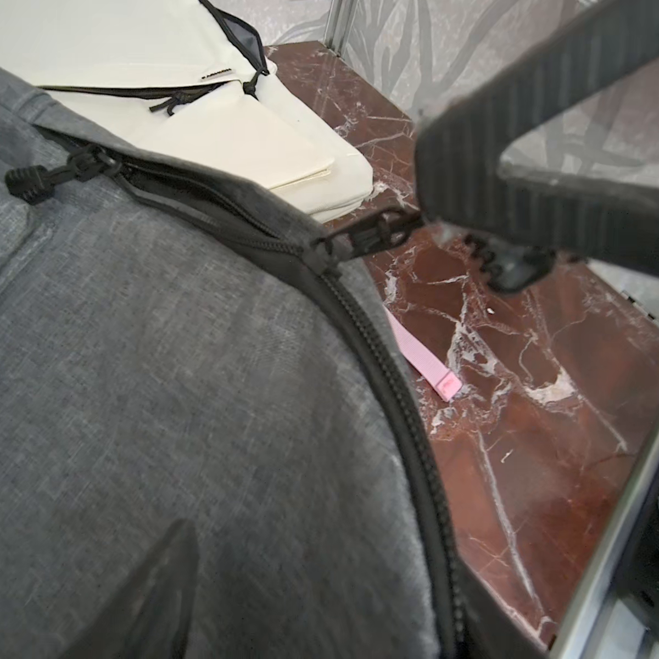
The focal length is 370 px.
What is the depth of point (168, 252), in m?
0.14
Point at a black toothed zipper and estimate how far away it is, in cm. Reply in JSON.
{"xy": [133, 170], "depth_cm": 15.5}
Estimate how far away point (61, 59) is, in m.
0.34
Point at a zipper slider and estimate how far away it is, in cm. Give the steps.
Position in the image: (30, 182)
Edge pixels: (9, 192), (112, 158)
Span in pixels = sqrt((112 - 9)^2 + (192 - 158)^2) = 108 px
Actual span ≈ 4.4 cm
Distance = focal length * actual span / span in pixels = 370 * 4.4 / 108 = 15.1 cm
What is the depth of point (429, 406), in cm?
32.1
